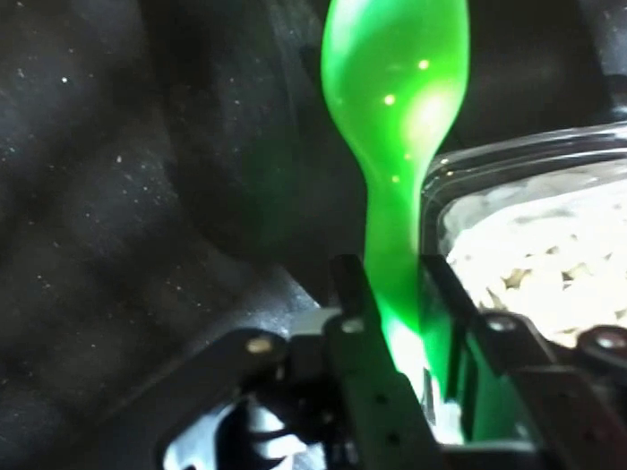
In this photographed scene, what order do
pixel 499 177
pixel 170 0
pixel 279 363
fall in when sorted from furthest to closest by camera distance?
pixel 499 177
pixel 170 0
pixel 279 363

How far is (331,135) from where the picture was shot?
0.812ft

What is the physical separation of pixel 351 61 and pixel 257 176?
10.1cm

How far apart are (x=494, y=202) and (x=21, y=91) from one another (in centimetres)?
17.4

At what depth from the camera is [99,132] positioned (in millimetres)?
227

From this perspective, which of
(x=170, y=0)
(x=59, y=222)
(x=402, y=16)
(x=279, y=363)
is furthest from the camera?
(x=59, y=222)

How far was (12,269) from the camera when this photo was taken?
0.239m

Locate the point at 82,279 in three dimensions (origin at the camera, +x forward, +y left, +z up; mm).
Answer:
(247, 88, -17)

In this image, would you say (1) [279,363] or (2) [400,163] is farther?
(2) [400,163]

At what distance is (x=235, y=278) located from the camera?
10.34 inches

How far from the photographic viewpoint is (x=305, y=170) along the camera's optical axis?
251 mm

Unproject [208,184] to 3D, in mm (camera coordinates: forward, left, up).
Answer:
(244, 40, 19)

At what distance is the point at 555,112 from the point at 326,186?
96 millimetres

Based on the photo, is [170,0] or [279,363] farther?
[170,0]

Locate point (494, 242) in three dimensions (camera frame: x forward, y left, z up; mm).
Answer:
(233, -63, -2)

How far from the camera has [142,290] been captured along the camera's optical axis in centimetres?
25.5

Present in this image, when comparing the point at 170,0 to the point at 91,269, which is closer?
the point at 170,0

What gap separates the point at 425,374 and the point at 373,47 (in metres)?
0.078

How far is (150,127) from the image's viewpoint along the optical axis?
230 millimetres

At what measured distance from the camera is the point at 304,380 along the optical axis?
120mm

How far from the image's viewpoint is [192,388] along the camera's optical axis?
0.107 m

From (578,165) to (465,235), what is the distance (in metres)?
0.077

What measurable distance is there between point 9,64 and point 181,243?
0.088m
